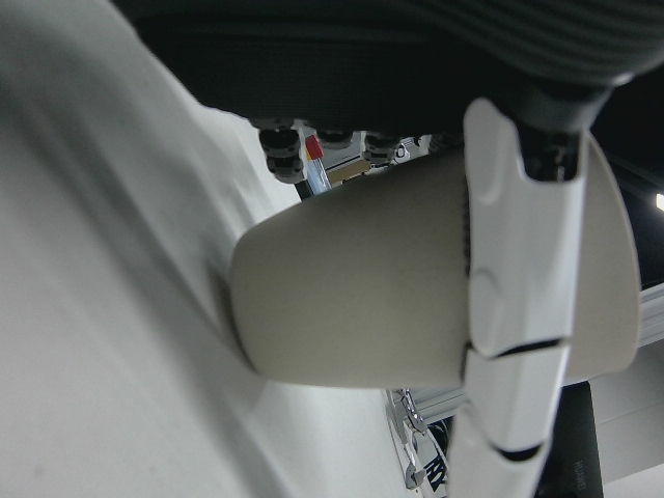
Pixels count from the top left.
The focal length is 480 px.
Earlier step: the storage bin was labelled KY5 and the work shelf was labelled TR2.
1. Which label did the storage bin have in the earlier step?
The storage bin was labelled KY5.
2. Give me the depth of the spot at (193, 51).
It's 8.0 cm away.
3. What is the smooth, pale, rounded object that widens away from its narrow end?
It looks like a plain cup lying on its side or tilted.
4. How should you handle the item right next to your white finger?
I should hold it gently but steadily, so its thin wall isn't squashed and it doesn't slip.
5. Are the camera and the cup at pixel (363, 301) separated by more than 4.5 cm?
yes
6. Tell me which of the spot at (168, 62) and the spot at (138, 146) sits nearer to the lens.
The spot at (168, 62) is nearer the lens.
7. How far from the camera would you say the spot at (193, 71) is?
It's roughly 8.3 cm from the lens.
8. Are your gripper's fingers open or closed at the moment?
My fingers look partly open, curled around something rather than fully shut.
